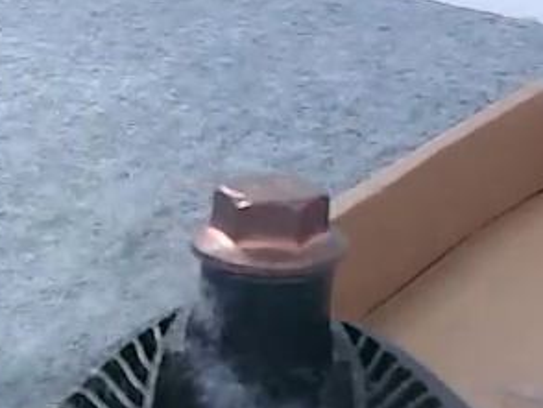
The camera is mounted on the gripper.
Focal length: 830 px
the copper-coloured hexagonal-headed metal bolt at (270, 228), width
0.016 metres
